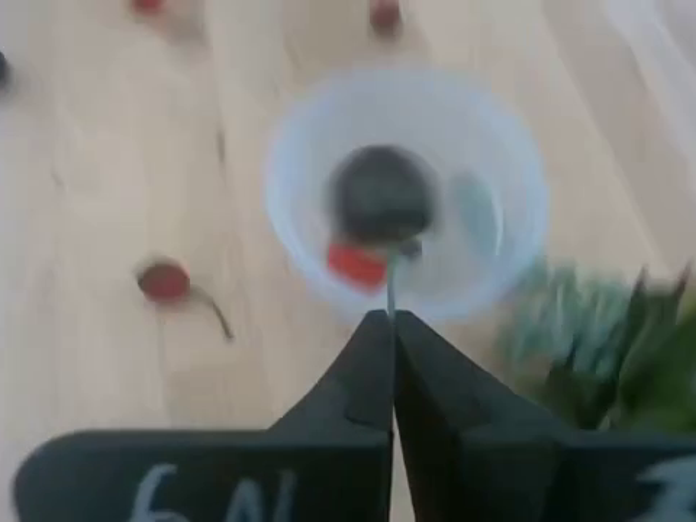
Query: Work out how far point x=234, y=309 is from the camera's viewpoint. Measure in m. Digits only.
Result: 0.235
Query: please estimate depth for point x=573, y=354
Measure in m. Digits only.
Result: 0.181
Query: Which sits closer to the camera, point x=70, y=400 or point x=134, y=221, in this frame?
Result: point x=70, y=400
Query: How far away from the viewer does point x=18, y=190 sit (m)? Digits only.
Result: 0.246
Query: Estimate depth: point x=161, y=406. Measure in m. Digits only.
Result: 0.215
Query: Depth estimate for point x=302, y=447, please. Measure in m. Digits only.
Result: 0.034
